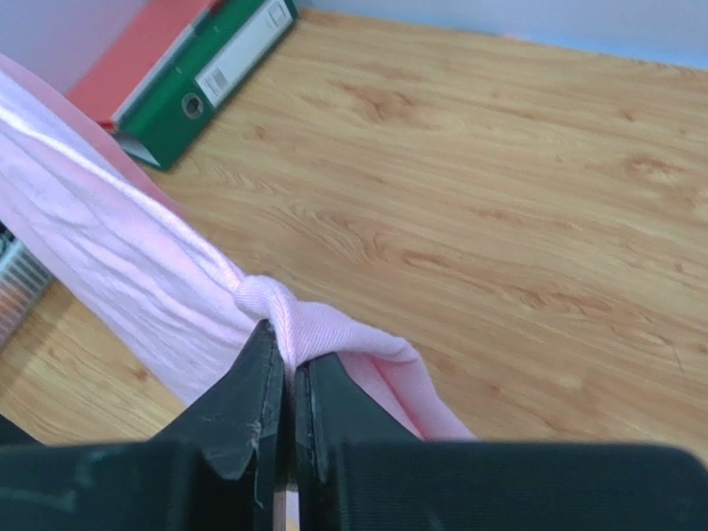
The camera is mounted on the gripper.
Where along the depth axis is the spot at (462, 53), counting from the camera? Maybe 81.7 centimeters.
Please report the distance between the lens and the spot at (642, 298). The depth is 61.1 centimeters.
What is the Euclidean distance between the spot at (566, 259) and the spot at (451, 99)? Roughly 25.9 centimeters.
